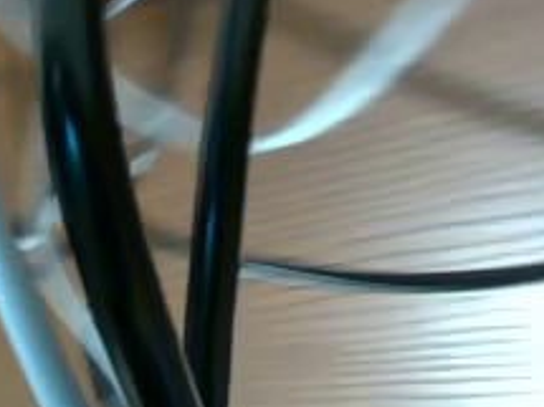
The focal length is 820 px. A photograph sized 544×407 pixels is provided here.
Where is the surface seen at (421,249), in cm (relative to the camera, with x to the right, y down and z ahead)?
(4.1, 1.3, 23.3)

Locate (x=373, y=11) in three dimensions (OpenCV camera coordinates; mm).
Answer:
(25, -49, 218)

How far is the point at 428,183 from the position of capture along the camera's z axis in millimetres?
226

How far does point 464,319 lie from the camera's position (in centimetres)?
23.4

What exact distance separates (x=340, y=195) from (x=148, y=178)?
0.066 m

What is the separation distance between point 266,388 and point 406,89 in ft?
0.365

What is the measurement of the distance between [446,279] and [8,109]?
0.520ft

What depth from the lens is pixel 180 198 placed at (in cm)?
26.3

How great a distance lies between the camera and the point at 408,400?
0.821ft

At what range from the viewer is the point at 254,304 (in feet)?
0.867

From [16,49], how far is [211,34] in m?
0.075

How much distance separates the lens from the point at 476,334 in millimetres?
234

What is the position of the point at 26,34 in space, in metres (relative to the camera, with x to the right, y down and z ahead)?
(-0.081, -0.056, 0.269)

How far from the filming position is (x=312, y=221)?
245mm

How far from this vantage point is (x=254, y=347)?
0.270m

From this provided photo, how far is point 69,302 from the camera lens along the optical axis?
0.300m
